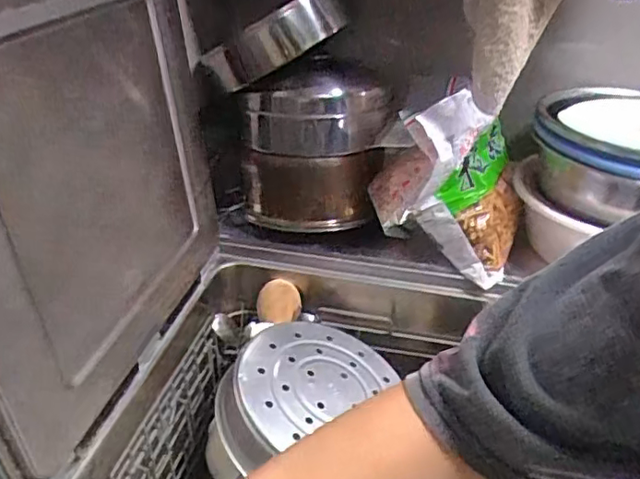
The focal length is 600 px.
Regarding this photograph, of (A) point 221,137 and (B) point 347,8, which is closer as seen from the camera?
(B) point 347,8

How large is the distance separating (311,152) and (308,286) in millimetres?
194

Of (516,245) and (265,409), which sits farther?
(516,245)

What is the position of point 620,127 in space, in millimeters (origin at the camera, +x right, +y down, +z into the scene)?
(436, -163, 869)

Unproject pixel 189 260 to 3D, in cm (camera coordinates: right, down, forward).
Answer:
(-16.7, 2.7, 76.5)

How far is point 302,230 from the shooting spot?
34.46 inches

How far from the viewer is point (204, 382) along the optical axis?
83.0cm

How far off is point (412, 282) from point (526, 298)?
55.6 cm

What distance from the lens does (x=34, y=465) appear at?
503 millimetres

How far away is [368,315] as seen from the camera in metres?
0.87

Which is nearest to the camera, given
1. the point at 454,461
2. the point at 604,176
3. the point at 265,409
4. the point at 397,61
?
the point at 454,461

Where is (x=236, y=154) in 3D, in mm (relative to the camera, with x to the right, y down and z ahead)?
(-131, -134, 937)

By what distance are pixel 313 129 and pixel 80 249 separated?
14.47 inches

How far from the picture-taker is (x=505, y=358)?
11.09 inches

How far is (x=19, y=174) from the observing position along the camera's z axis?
0.47 meters

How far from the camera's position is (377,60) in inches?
37.31

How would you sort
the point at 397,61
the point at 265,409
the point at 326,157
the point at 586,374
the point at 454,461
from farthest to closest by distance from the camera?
the point at 397,61 → the point at 326,157 → the point at 265,409 → the point at 454,461 → the point at 586,374

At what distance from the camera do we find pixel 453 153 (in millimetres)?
742

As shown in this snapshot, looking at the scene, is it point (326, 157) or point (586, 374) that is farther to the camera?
point (326, 157)

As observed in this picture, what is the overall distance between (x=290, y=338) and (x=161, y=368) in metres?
0.17

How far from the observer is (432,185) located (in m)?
0.77

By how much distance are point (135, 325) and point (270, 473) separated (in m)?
0.39

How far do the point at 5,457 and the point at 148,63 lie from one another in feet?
1.50
